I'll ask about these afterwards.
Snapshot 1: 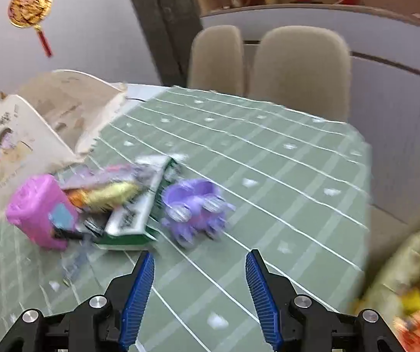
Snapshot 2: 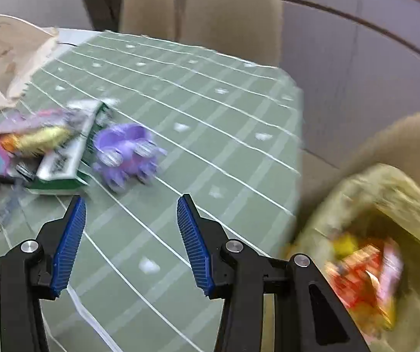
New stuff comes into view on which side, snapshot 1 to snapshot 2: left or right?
Right

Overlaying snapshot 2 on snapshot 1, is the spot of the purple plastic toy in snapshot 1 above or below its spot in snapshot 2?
Below

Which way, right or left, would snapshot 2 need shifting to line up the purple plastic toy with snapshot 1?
Right

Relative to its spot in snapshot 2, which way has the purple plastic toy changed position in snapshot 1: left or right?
Right

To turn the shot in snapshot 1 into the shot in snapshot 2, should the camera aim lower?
Yes

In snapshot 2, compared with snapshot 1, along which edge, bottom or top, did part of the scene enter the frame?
Bottom

